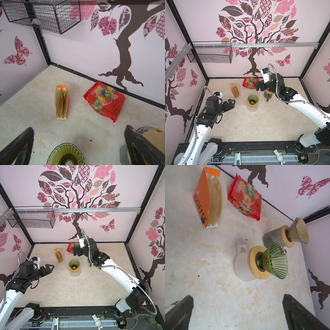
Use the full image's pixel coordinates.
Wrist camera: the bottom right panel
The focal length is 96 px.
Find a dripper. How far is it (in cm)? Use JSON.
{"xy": [274, 260], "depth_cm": 28.2}
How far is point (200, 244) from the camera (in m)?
0.31
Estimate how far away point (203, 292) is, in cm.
27.7
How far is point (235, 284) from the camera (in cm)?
34.3
